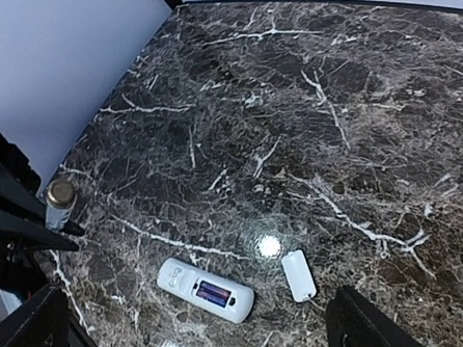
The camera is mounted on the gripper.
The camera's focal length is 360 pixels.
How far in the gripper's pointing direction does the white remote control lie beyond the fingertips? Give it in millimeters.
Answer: Roughly 203 mm.
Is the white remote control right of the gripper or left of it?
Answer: Right.
